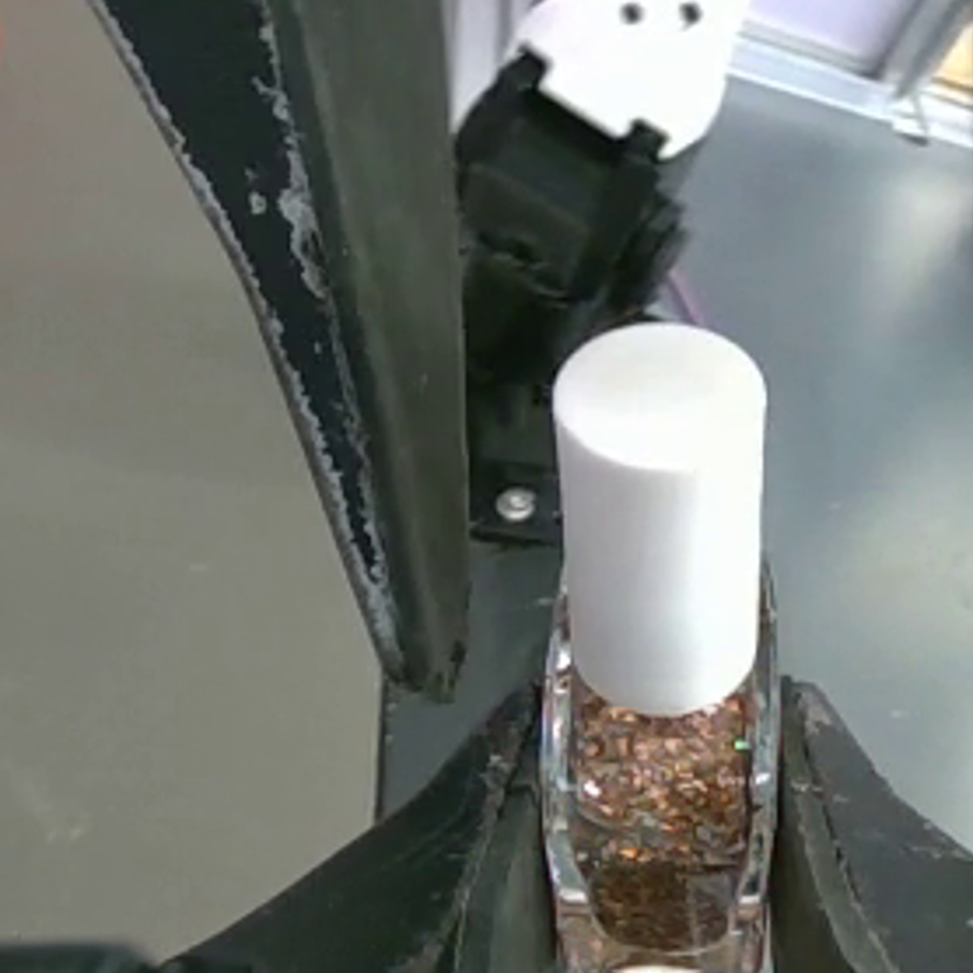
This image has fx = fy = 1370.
How wide must the gripper open to fit around the white cap?
-> 1.5 cm.
How far away does the bottle sit from the point where this was shot?
A: 11.0 cm
B: 35.9 cm
C: 64.6 cm
D: 19.9 cm
-> A: 11.0 cm
depth of the white cap
A: 21.4 cm
B: 9.8 cm
C: 46.7 cm
-> B: 9.8 cm
